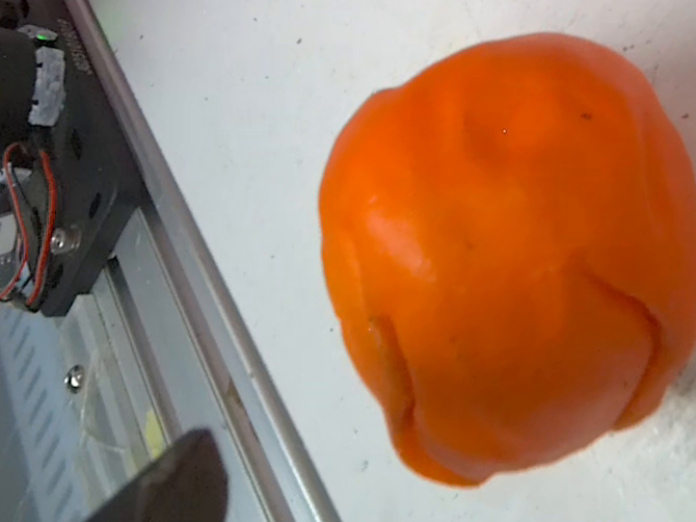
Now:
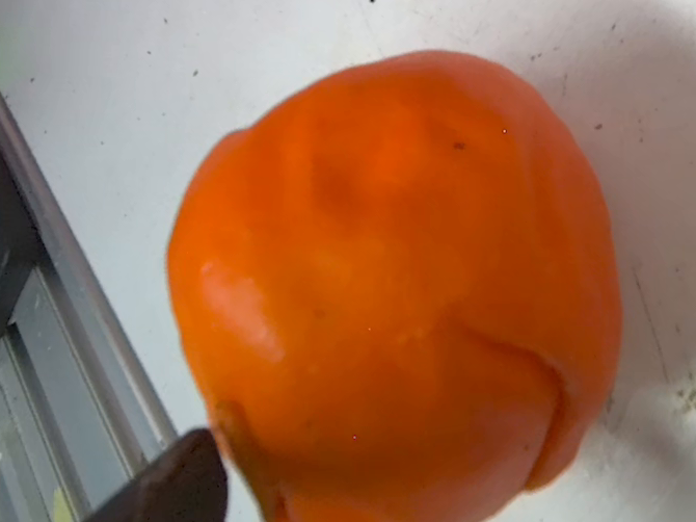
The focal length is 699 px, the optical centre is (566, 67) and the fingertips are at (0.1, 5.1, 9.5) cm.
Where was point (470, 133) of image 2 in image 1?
[594, 106]
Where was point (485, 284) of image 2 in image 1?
[606, 236]
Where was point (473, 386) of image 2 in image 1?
[590, 323]
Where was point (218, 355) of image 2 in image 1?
[378, 274]
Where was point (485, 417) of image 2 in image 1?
[597, 352]
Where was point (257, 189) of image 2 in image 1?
[415, 137]
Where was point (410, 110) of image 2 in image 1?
[544, 81]
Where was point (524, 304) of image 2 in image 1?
[636, 258]
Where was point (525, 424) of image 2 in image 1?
[626, 364]
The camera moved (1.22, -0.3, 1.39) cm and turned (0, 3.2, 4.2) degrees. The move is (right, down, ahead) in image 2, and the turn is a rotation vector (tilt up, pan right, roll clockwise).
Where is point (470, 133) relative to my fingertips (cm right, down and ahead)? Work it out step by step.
Same point in image 1: (594, 106)
Lens distortion: small
With the camera's turn undone = (594, 106) rotated by (0, -3.2, -4.2) degrees = (558, 105)
Shift in x = 558 − 470 = 88 px
Pixels from centre = 558 − 566 = -8 px
Depth = (focal length × move right − pixels from centre × move ahead) / shift = (699 × 1.22 − (-8) × 1.39) / 88 = (852.78 − (-11.12)) / 88 = 863.9 / 88 = 9.8 cm
Right of the camera = (x − centre x) × depth / focal length = (470 − 566) × 9.8 / 699 = -1.3 cm
Down from the camera = (y − centre y) × depth / focal length = (133 − 67) × 9.8 / 699 = 0.9 cm
From the fingertips = (right, down, depth) − fingertips = (-1.3, 0.9, 9.8) − (0.1, 5.1, 9.5) = (-1.4, -4.2, 0.3) cm
Would closing now pinch that exact spot? no
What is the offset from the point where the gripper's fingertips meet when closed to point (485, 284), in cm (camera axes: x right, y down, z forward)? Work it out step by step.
Same point in image 1: (606, 236)
Lens distortion: small
With the camera's turn undone = (606, 236) rotated by (0, -3.2, -4.2) degrees = (579, 234)
Shift in x = 579 − 485 = 94 px
Pixels from centre = 579 − 566 = 13 px
Depth = (focal length × move right − pixels from centre × move ahead) / shift = (699 × 1.22 − 13 × 1.39) / 94 = (852.78 − 18.07) / 94 = 834.71 / 94 = 8.9 cm
Right of the camera ≈ -1.0 cm
Down from the camera ≈ 2.6 cm
From the fingertips = (right, down, depth) − fingertips = (-1.0, 2.6, 8.9) − (0.1, 5.1, 9.5) = (-1.1, -2.5, -0.6) cm
Would closing now pinch that exact spot? no
